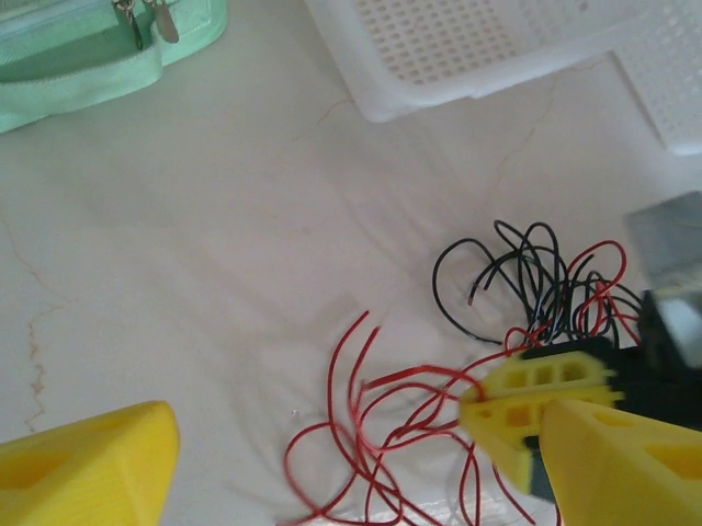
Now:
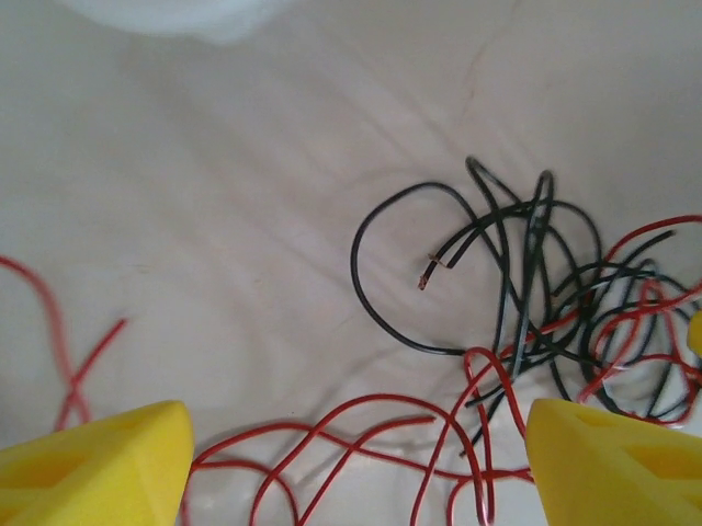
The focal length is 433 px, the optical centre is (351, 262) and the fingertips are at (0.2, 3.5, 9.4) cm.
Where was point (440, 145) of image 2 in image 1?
[477, 216]
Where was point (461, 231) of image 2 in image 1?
[486, 269]
